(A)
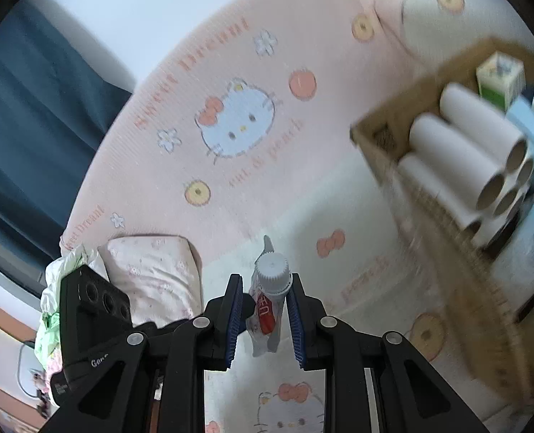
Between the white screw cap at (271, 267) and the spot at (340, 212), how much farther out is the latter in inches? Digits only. 11.2
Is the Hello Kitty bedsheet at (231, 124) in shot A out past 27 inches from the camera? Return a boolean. false
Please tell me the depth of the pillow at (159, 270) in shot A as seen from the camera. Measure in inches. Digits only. 19.7
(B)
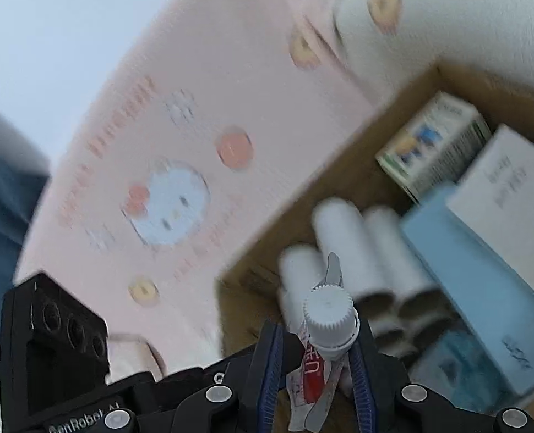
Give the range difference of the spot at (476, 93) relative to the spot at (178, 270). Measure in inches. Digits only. -20.1
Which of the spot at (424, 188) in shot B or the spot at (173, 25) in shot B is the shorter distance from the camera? spot at (424, 188) in shot B
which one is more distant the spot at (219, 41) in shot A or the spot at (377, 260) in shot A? spot at (219, 41) in shot A
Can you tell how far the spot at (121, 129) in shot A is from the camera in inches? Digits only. 16.7
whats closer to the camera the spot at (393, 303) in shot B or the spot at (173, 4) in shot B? spot at (393, 303) in shot B
